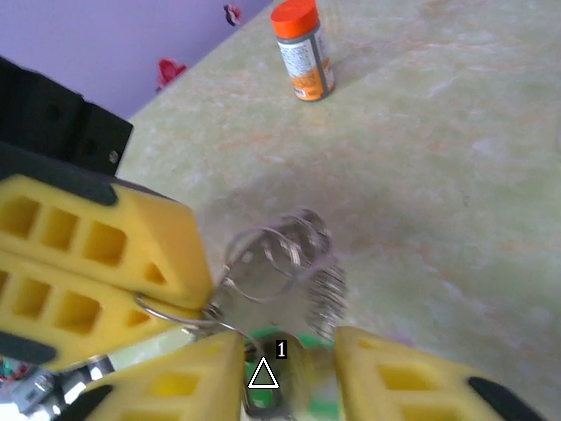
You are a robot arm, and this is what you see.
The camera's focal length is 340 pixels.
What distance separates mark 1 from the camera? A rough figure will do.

4 in

